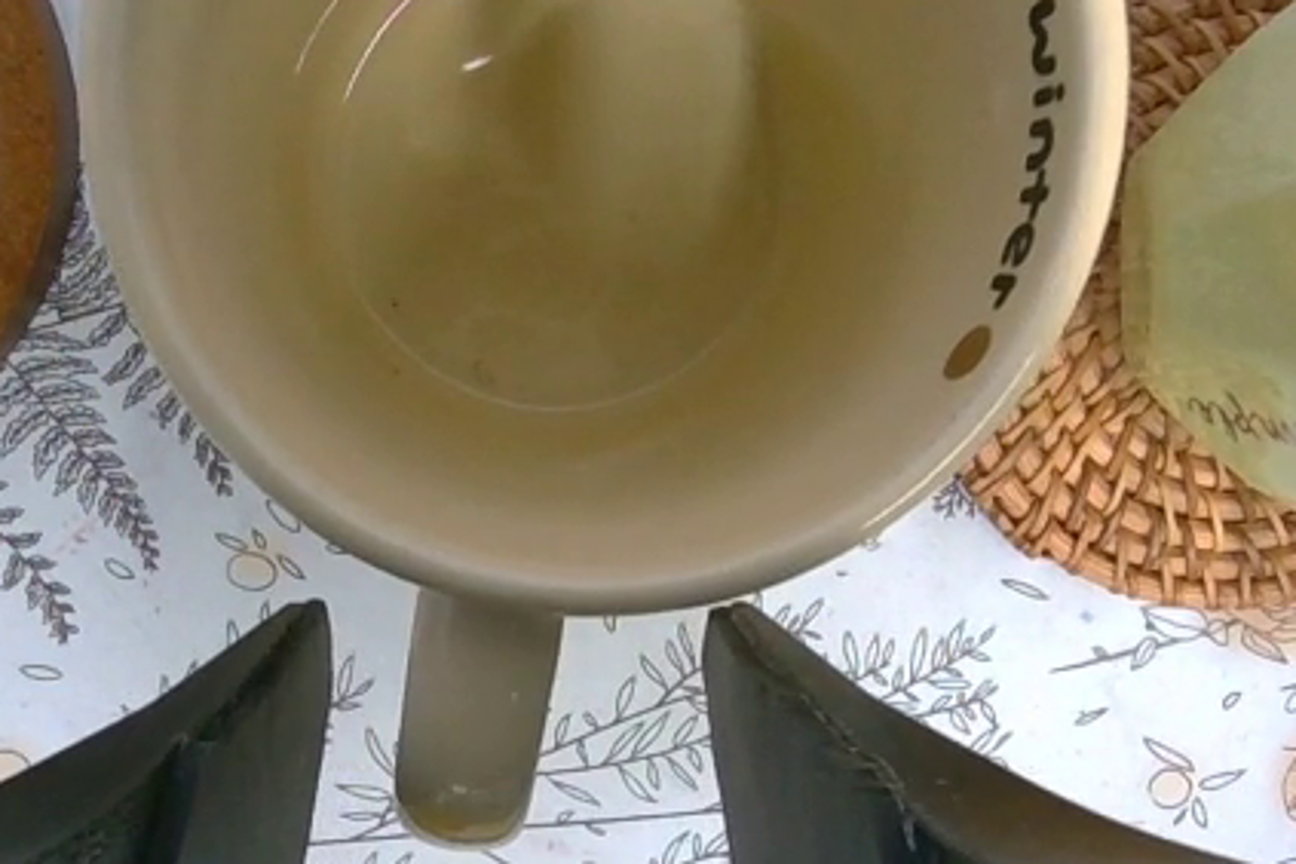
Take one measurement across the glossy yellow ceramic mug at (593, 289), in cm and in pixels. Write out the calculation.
Physical span: about 7.4 cm
Endpoints: (127, 289), (1080, 289)
Span in pixels = 1080 - 127 = 953 px
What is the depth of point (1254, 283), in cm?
13.6
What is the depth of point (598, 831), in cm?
20.9
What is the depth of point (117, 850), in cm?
7.7
